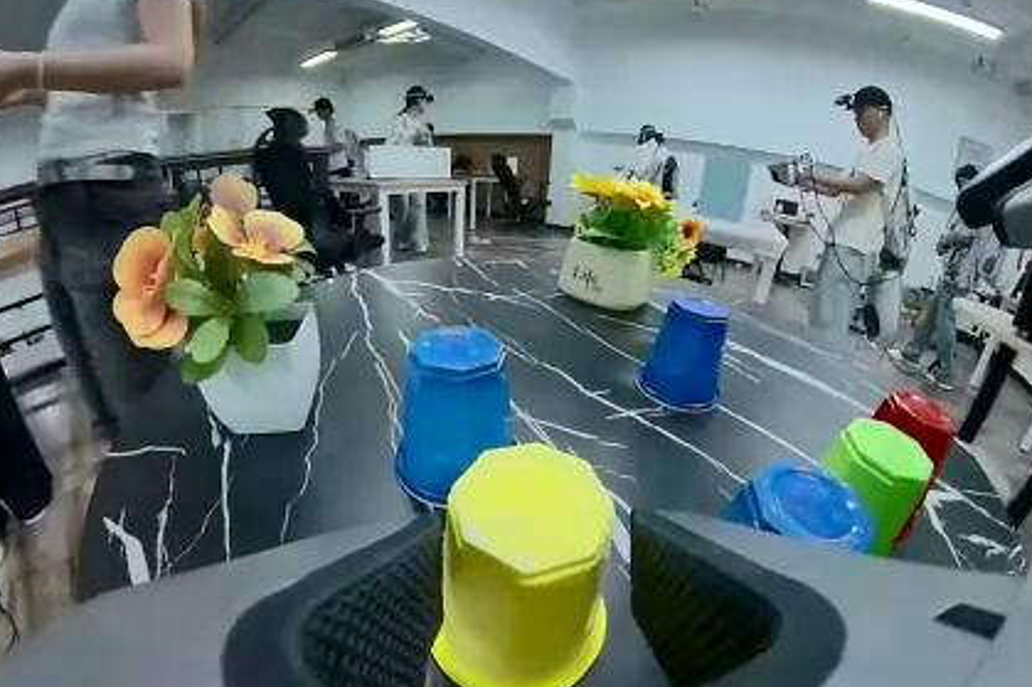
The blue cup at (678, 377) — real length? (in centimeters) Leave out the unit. 8.6
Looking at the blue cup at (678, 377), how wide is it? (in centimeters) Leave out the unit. 5.5
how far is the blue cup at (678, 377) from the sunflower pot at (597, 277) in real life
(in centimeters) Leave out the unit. 22.1
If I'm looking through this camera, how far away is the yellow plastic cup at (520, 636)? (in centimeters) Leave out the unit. 9.0
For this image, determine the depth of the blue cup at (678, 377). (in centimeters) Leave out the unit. 28.3
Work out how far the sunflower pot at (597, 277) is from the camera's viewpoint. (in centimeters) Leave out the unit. 47.2
